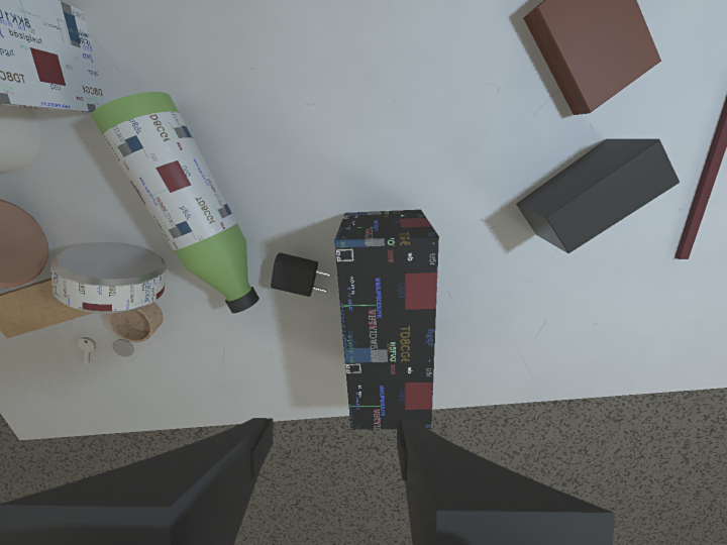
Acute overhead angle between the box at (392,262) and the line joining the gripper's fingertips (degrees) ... 87 deg
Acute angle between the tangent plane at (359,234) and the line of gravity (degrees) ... 1 deg
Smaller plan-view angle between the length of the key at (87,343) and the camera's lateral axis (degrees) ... 70 deg
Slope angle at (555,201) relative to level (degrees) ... 90 deg
